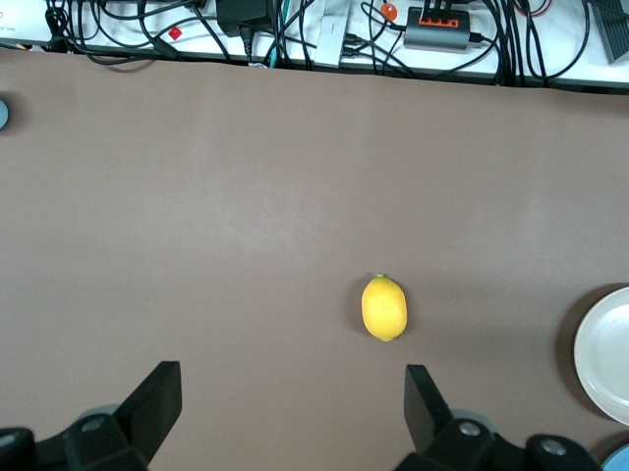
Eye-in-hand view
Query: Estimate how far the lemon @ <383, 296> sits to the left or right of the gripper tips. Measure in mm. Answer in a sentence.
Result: Taken left-right from the claw, the lemon @ <383, 296> is located 100 mm right.
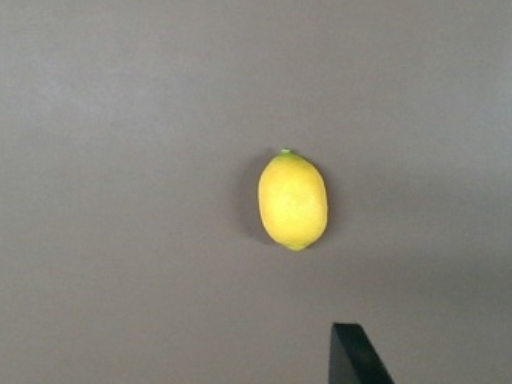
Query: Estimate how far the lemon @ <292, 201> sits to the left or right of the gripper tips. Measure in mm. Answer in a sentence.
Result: Taken left-right from the claw, the lemon @ <292, 201> is located 98 mm right.
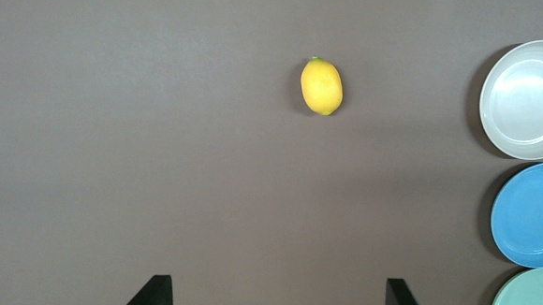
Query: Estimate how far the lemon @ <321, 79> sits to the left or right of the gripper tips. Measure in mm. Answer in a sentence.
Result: Taken left-right from the claw, the lemon @ <321, 79> is located 38 mm right.
